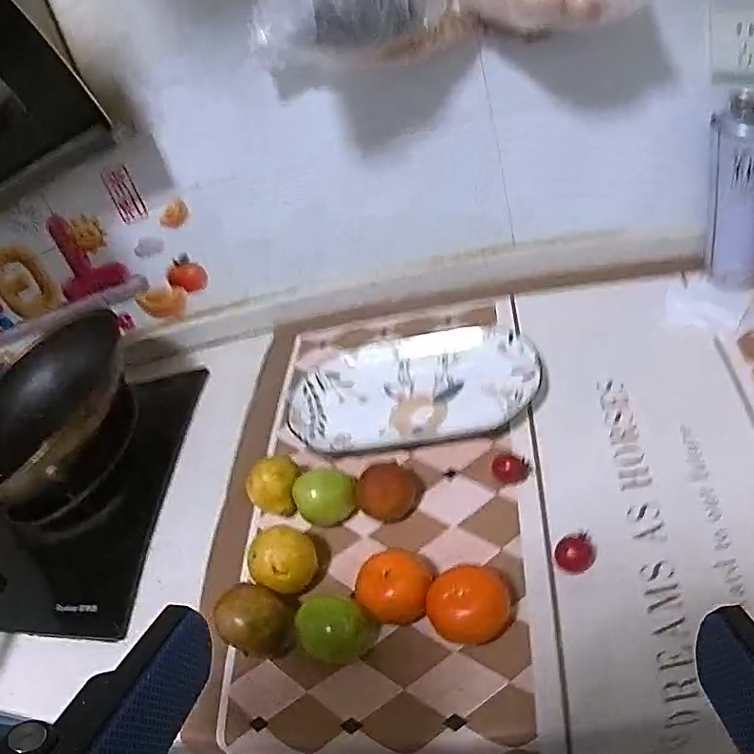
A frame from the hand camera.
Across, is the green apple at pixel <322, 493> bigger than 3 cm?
Yes
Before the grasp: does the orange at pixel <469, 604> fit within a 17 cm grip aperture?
Yes
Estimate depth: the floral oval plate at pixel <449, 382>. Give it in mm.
649
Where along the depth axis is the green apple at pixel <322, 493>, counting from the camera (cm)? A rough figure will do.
53
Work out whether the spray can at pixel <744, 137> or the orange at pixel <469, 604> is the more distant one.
spray can
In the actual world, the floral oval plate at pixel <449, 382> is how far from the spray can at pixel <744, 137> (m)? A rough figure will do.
0.44
